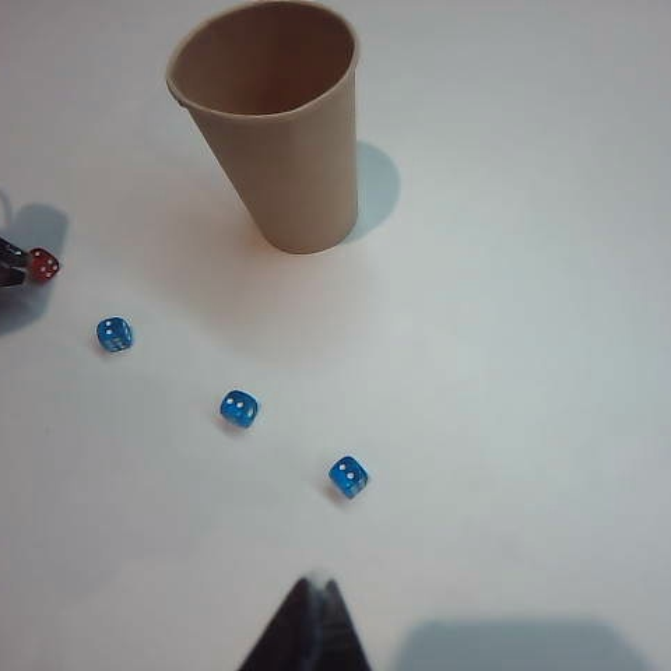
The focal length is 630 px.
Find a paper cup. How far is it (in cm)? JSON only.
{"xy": [276, 140], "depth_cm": 24.2}
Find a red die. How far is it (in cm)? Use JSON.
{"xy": [46, 263], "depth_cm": 31.6}
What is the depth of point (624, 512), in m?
0.237
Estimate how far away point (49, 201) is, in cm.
35.3
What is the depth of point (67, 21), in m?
0.444
